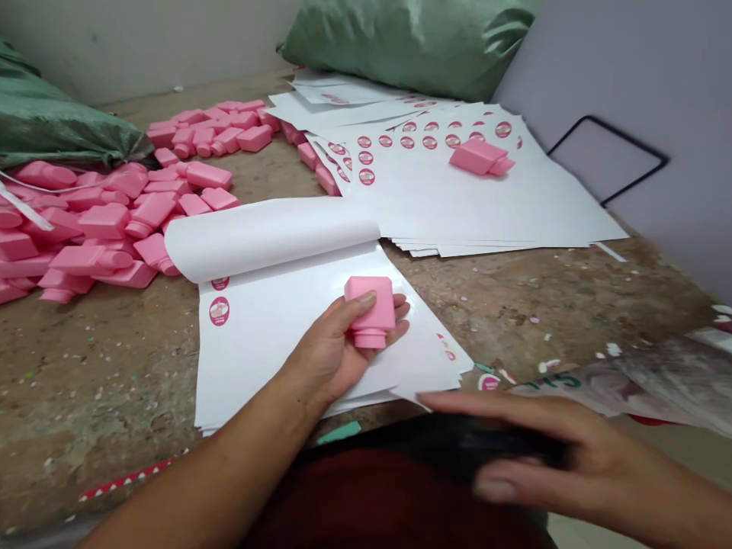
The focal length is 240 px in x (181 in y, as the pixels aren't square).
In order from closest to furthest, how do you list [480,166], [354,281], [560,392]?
[354,281], [480,166], [560,392]

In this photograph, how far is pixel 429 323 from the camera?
0.28m

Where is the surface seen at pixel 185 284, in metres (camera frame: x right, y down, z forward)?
(-0.249, 0.019, 0.290)

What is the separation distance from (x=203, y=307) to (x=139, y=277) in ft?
0.36

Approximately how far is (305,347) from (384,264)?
18.1 centimetres

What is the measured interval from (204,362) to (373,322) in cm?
19.3

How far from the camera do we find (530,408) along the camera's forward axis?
0.16 metres

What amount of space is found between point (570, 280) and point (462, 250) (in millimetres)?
126

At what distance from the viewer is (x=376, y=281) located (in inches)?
9.25

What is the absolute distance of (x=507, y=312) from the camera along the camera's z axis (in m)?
0.30

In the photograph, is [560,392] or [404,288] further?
[560,392]

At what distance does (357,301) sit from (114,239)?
355 millimetres

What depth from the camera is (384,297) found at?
22.7 cm

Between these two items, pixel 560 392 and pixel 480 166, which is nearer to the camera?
pixel 480 166

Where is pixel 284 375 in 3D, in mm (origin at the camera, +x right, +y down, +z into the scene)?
(-64, 105, 179)

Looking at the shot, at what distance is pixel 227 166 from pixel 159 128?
20.3 centimetres

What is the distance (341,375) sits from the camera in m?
0.20

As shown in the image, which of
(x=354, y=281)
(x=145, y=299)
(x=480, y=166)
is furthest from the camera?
(x=480, y=166)

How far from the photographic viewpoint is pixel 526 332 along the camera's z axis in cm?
29.0

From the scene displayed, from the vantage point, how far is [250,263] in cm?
27.7

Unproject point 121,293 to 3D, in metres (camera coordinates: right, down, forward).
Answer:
(-0.342, 0.036, 0.276)

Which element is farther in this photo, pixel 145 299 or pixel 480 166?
pixel 480 166

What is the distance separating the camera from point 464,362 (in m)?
0.26
